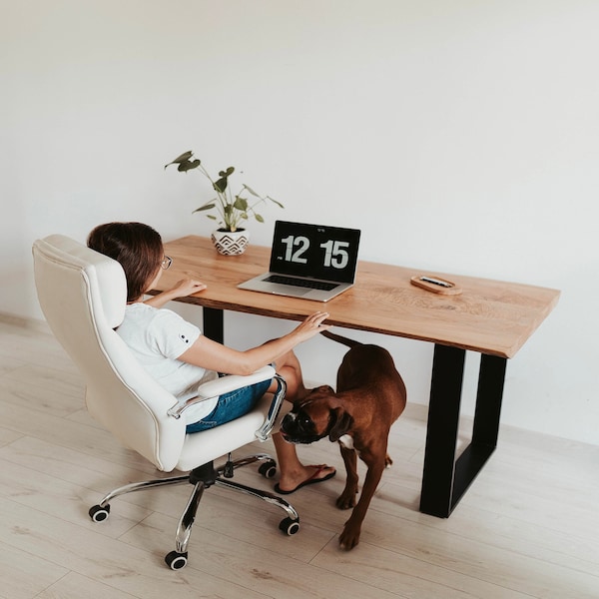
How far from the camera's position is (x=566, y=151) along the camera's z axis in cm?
274

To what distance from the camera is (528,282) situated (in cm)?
292

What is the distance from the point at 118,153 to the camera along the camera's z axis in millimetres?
3672

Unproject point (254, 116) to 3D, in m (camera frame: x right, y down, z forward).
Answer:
(-0.19, -0.77, 3.30)

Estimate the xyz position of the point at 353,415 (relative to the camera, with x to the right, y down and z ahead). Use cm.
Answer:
(16, 33, 224)

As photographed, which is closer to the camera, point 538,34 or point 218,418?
point 218,418

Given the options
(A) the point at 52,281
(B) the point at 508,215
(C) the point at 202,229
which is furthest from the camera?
(C) the point at 202,229

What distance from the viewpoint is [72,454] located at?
2.89 m

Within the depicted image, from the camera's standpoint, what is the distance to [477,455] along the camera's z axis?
291cm

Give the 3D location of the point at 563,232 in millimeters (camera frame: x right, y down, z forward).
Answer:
(950, -242, 2811)

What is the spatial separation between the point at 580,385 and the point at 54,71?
2.74 meters

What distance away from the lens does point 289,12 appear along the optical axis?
3.10 metres

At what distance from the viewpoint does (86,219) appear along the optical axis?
386 cm

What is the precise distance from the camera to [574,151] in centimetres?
272

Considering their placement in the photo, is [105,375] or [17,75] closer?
[105,375]

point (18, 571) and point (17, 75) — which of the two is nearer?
point (18, 571)

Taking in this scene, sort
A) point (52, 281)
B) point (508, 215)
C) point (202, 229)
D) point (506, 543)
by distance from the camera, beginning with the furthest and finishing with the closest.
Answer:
point (202, 229), point (508, 215), point (506, 543), point (52, 281)

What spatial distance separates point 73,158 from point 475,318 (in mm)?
2288

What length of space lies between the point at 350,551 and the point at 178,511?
0.59m

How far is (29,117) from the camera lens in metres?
3.86

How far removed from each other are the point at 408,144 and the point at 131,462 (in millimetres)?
1582

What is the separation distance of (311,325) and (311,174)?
1120 millimetres

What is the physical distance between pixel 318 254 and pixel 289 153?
696 mm
